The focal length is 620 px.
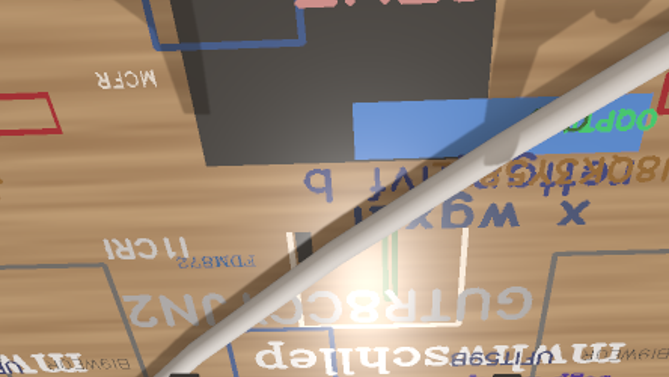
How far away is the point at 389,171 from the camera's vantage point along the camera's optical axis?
0.149 meters

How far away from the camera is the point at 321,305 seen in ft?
0.575

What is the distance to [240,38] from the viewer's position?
0.437ft

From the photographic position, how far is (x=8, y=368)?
0.196 meters

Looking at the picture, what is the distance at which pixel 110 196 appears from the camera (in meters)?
0.158

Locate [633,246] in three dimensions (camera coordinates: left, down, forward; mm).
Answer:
(-79, 15, 159)

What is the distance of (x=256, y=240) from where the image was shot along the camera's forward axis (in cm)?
16.3

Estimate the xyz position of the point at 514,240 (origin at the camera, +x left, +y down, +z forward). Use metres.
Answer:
(-0.047, 0.014, 0.159)

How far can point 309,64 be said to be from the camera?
135 millimetres

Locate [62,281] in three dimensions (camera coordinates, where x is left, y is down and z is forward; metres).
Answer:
(0.076, 0.026, 0.174)

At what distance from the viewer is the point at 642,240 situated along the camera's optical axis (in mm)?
157

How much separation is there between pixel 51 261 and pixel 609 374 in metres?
0.167

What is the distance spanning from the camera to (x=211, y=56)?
0.136 metres

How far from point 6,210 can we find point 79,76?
4.6 cm
